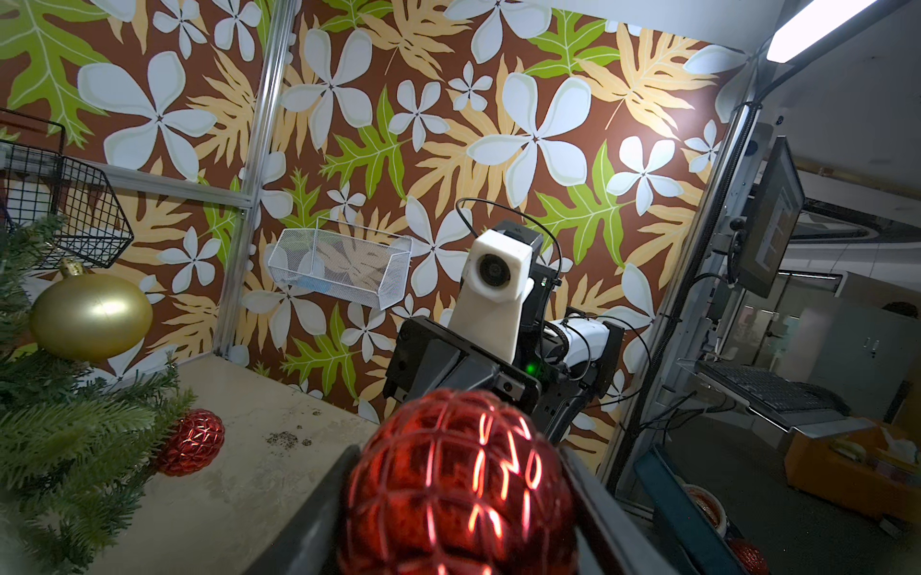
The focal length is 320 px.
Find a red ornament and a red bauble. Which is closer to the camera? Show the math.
Red ornament: at (458, 500), depth ≈ 5.9 cm
Red bauble: at (190, 450), depth ≈ 29.3 cm
Depths: 5.9 < 29.3
Closer to the camera: red ornament
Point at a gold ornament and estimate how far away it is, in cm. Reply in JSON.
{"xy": [91, 318], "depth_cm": 21.3}
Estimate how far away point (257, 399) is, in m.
0.723
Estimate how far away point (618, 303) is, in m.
0.700
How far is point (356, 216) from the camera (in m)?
0.798
